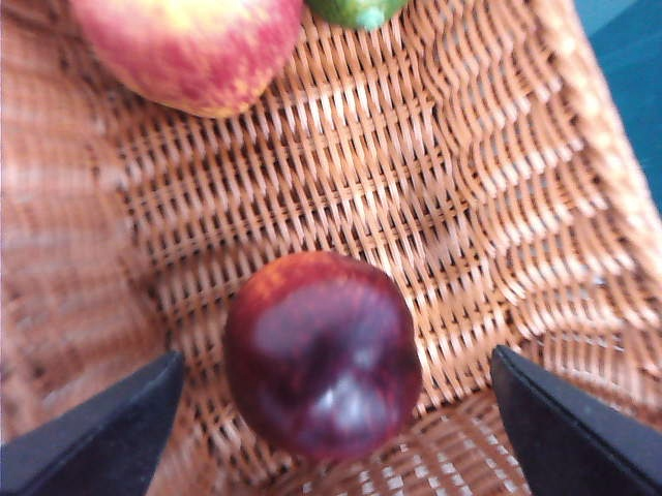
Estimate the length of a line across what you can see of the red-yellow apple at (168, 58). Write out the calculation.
Real size ≈ 5.8 cm
Edge pixels: (100, 58), (289, 58)
Size in pixels = 289 − 100 = 189 px
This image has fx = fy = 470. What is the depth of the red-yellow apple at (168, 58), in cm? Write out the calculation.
Depth = focal length × real size ÷ size in pixels = 470 × 5.8 ÷ 189 = 14.4 cm
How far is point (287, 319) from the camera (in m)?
0.13
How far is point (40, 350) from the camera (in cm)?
13.0
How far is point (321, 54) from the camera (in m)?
0.20
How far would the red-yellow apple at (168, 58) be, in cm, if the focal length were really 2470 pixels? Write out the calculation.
Depth = focal length × real size ÷ size in pixels = 2470 × 5.8 ÷ 189 = 75.8 cm
